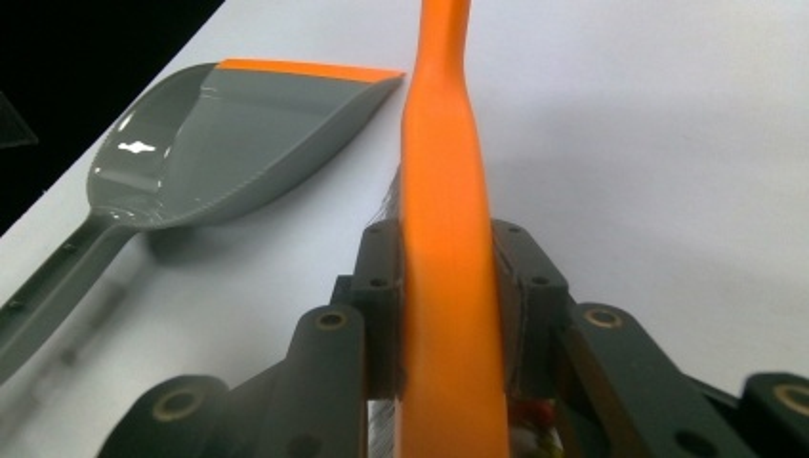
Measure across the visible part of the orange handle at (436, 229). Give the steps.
Real size ≈ 2.0 cm
Edge pixels: (399, 229), (491, 229)
Apparent size = 491 - 399 = 92 px
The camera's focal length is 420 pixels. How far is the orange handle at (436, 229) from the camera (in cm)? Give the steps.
Depth = focal length × real size / apparent size = 420 × 2.0 / 92 = 9.1 cm
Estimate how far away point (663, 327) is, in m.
0.12
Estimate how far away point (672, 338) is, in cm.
12.2
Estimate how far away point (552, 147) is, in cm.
17.4
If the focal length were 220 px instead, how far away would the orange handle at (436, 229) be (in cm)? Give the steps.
Depth = focal length × real size / apparent size = 220 × 2.0 / 92 = 4.8 cm
